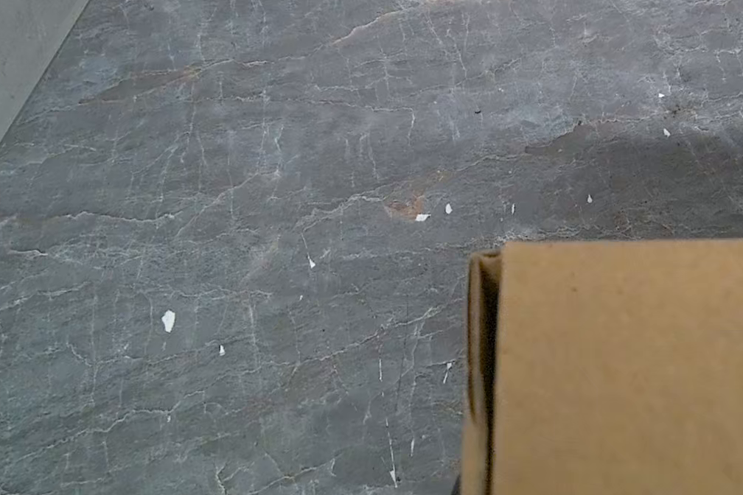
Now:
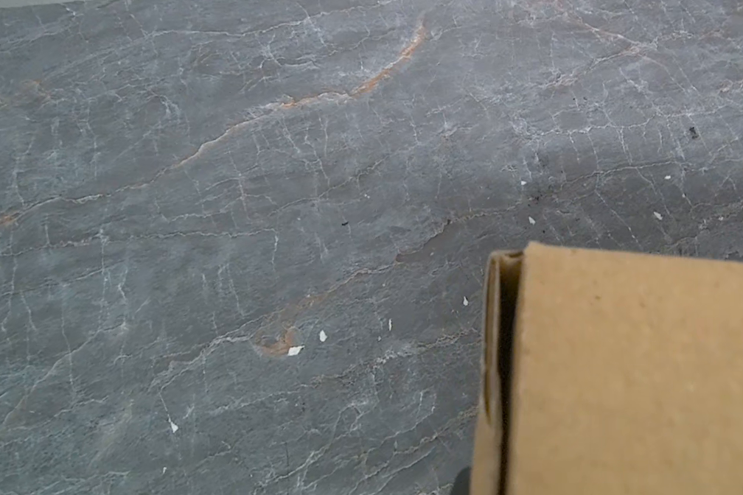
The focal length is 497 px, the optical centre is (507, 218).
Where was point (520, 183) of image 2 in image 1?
[657, 95]
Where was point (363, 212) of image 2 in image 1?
[496, 103]
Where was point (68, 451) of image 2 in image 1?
[224, 267]
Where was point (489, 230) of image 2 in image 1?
[621, 136]
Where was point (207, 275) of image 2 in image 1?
[349, 140]
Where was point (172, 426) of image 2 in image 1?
[311, 262]
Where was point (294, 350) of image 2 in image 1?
[421, 217]
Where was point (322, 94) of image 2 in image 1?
out of view
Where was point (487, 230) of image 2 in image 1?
[618, 136]
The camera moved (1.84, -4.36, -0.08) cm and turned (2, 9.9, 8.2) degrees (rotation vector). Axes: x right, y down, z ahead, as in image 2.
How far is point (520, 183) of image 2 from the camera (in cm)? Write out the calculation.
In image 1: (657, 95)
Lens distortion: small, but non-square pixels can throw off triangulation
Estimated depth ~ 29.3 cm
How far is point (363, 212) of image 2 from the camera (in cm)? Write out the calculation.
In image 1: (496, 103)
Lens distortion: small, but non-square pixels can throw off triangulation
Estimated depth ~ 28.2 cm
